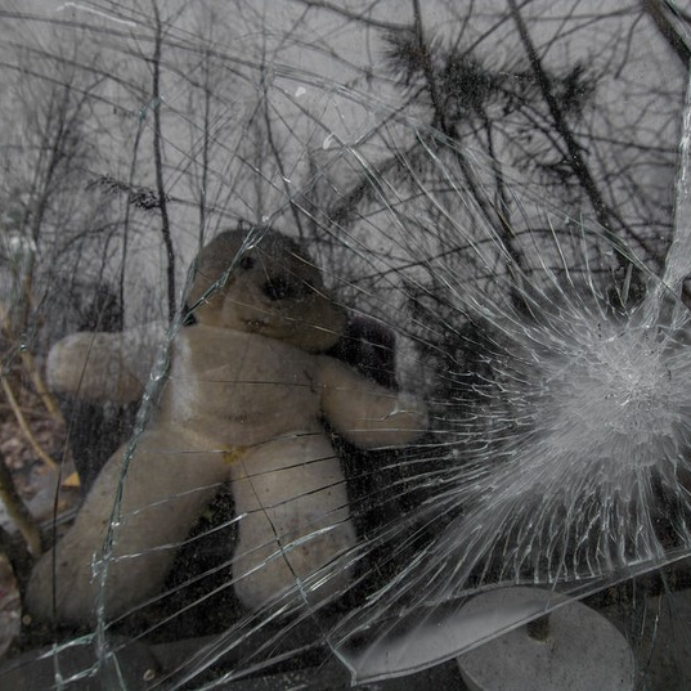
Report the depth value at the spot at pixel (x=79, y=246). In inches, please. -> 24.9
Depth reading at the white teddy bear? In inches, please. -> 25.4
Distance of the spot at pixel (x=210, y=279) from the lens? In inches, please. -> 25.2
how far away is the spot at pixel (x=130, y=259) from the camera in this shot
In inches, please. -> 25.0
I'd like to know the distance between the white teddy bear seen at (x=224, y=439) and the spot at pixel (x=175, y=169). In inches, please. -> 8.1
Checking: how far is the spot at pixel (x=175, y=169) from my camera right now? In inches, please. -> 25.0
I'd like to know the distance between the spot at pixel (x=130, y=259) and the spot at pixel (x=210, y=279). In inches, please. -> 2.4
